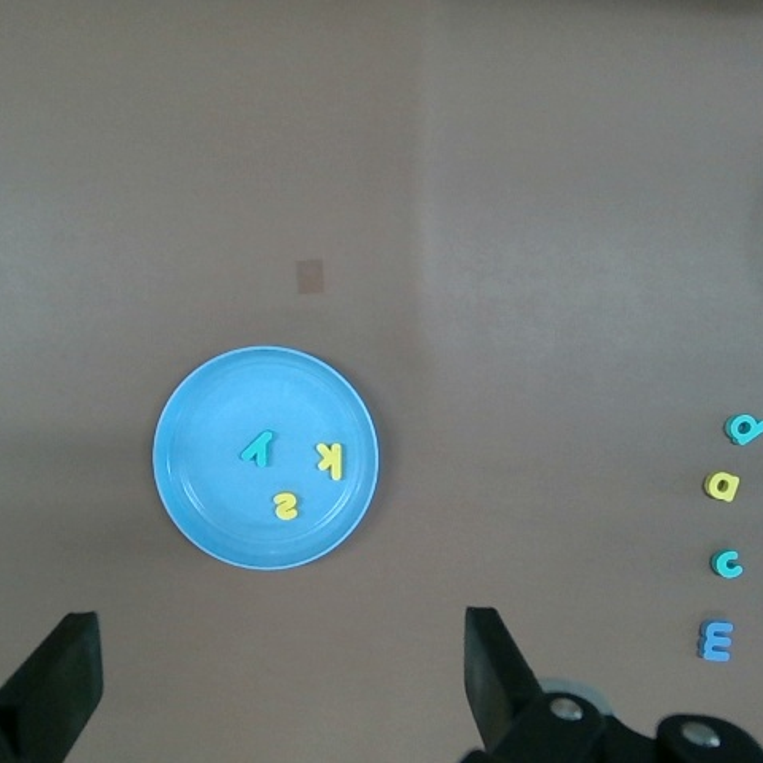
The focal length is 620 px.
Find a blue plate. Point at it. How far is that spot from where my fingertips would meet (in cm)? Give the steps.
Where the fingertips would meet: pixel (285, 621), depth: about 16.4 cm
Blue plate: pixel (244, 428), depth: about 56.0 cm
Forward = object depth - fingertip depth = 56.0 - 16.4 = 39.6 cm
Right of the fingertips: about -6.3 cm
Down from the fingertips: about -2.6 cm
Distance = sqrt(forward^2 + right^2 + down^2) = sqrt(39.6^2 + (-6.3)^2 + (-2.6)^2) = 40.2 cm
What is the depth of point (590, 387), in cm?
55.6
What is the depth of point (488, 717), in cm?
12.8
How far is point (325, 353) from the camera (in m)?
0.559
